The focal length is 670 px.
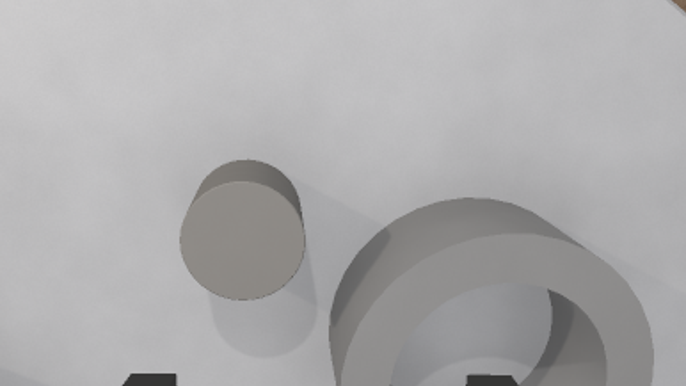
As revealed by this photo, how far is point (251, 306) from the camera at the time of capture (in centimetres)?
26.0

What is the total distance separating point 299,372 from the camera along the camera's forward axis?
0.881 feet

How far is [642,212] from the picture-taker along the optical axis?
267 millimetres

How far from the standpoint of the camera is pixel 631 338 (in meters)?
0.225

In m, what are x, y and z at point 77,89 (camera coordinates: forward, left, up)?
(0.235, 0.092, 0.036)

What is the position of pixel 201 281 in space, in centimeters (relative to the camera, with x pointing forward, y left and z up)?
(21.6, 4.6, -2.9)

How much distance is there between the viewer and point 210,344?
262 mm

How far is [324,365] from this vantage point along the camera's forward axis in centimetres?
26.9

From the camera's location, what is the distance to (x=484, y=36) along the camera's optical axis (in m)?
0.245

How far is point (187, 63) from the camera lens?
0.777 ft

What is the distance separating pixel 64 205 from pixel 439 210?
0.450 ft

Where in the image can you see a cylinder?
[244, 232]
